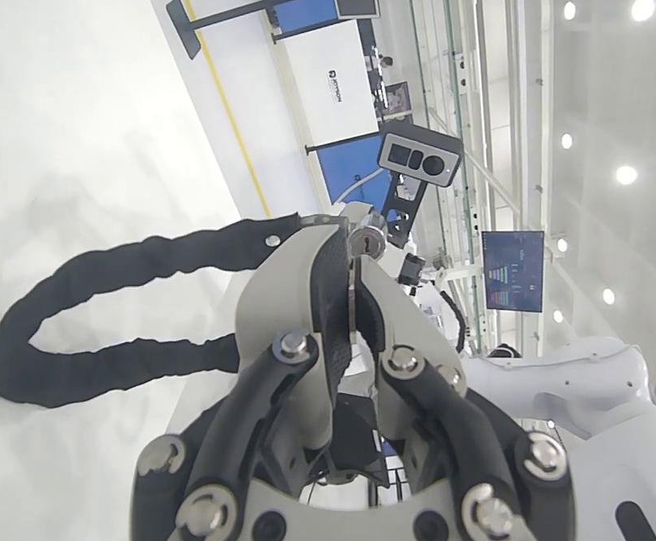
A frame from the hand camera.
The distance from the camera to the surface at (613, 171) is three hundred seventy centimetres.
The surface at (457, 82) and the surface at (518, 397) differ in depth, and the closer of them is the surface at (518, 397).
The surface at (613, 393) appears at a camera distance of forty-four centimetres.
